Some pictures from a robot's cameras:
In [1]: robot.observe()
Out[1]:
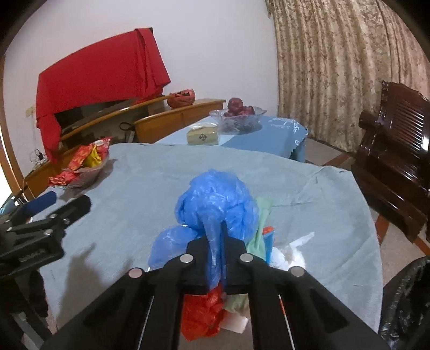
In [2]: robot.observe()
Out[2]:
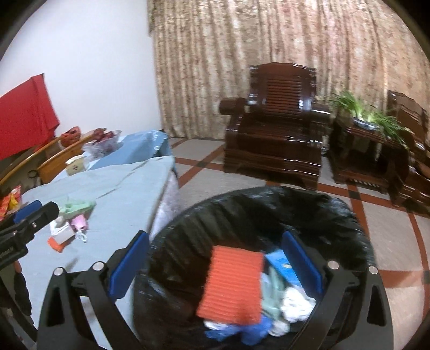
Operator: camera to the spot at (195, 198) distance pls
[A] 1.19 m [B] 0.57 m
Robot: [A]
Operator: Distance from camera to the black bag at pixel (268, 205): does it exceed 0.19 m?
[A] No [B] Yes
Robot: [B]
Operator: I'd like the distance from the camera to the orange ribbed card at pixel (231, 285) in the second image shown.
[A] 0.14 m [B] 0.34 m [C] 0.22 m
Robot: [C]
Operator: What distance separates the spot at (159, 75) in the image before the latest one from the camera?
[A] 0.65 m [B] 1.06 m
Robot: [B]
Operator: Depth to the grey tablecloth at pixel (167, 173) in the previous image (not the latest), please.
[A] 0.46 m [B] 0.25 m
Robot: [A]
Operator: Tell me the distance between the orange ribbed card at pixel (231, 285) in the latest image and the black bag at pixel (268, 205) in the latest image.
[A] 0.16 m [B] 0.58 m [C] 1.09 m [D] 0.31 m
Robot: [A]
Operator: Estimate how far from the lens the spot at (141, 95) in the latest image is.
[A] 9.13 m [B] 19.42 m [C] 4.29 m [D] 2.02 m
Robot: [D]
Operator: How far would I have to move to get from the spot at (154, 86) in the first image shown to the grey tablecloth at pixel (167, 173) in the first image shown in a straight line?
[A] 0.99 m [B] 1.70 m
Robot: [A]
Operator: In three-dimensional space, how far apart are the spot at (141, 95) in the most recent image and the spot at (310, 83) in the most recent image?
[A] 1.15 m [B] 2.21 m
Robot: [B]
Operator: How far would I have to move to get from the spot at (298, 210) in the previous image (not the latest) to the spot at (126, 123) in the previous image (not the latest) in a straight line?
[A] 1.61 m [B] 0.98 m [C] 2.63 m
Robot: [A]
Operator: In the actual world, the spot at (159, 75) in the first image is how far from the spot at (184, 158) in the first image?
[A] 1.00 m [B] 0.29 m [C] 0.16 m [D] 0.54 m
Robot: [A]
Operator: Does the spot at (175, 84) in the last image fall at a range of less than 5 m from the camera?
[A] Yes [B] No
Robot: [A]
